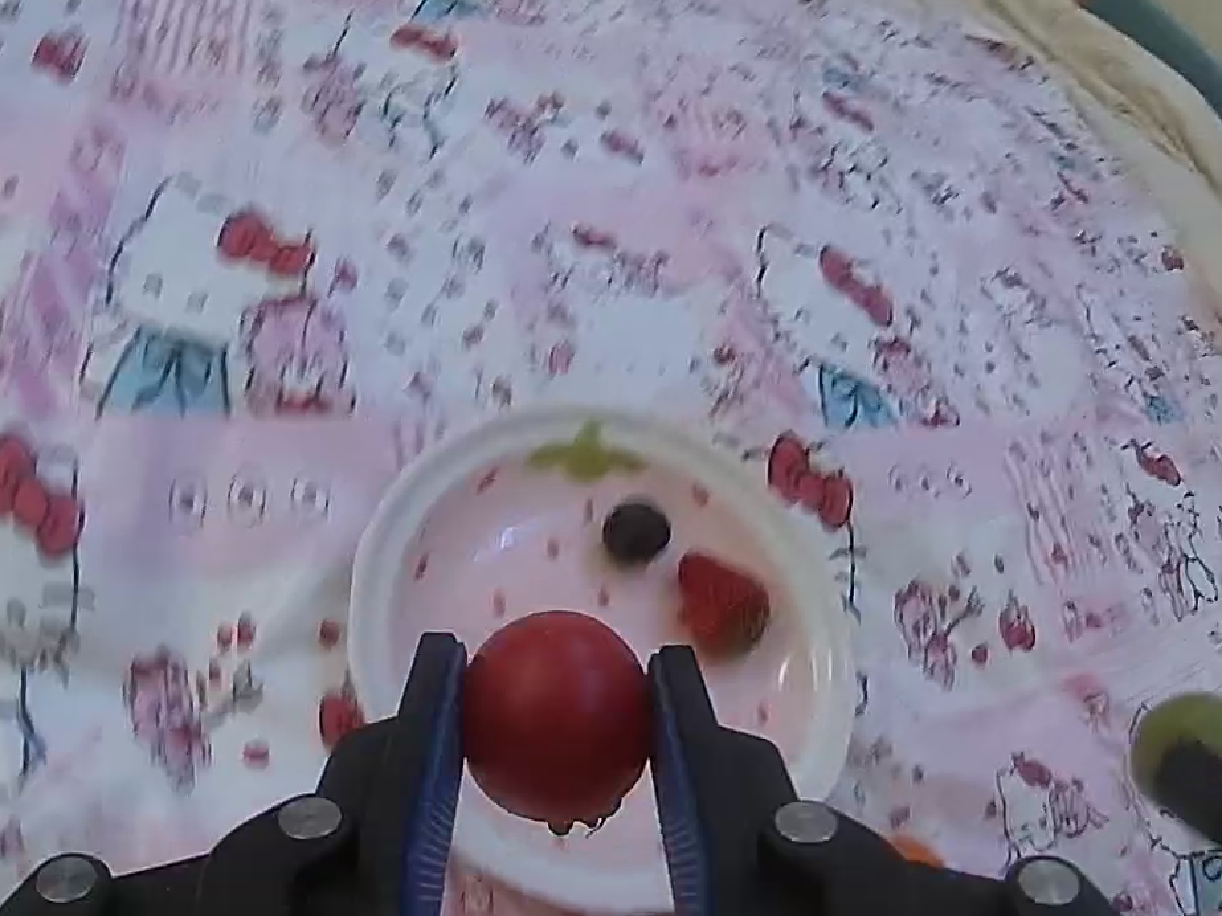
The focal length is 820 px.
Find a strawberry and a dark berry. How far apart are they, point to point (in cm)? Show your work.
Strawberry: at (722, 601), depth ≈ 31.0 cm
Dark berry: at (636, 528), depth ≈ 32.5 cm
Gap across the image ≈ 4.3 cm
Depth gap = 32.5 - 31.0 = 1.5 cm
Distance = sqrt(gap across the image^2 + depth gap^2) = sqrt(4.3^2 + 1.5^2) = 4.6 cm
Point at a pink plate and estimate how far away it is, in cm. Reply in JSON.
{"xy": [821, 671], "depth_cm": 31.6}
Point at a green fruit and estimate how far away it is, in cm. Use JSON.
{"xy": [1193, 726], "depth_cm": 14.7}
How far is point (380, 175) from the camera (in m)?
0.388
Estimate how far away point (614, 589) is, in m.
0.328
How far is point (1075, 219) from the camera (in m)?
0.640
